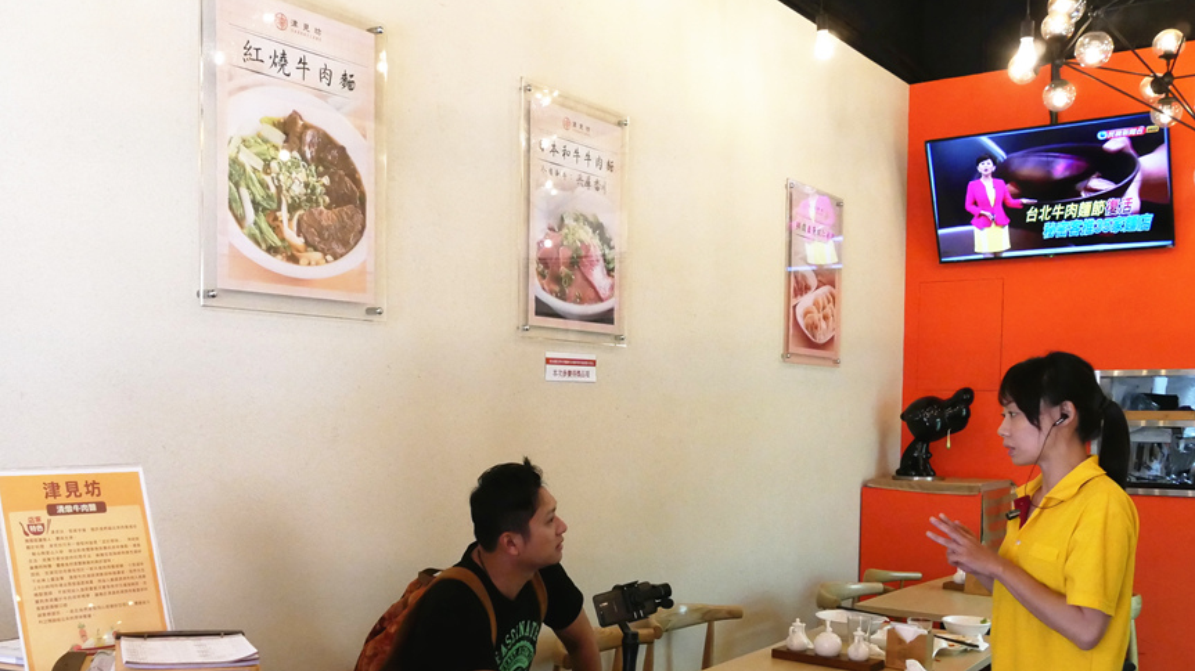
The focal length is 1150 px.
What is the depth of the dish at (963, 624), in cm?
376.9
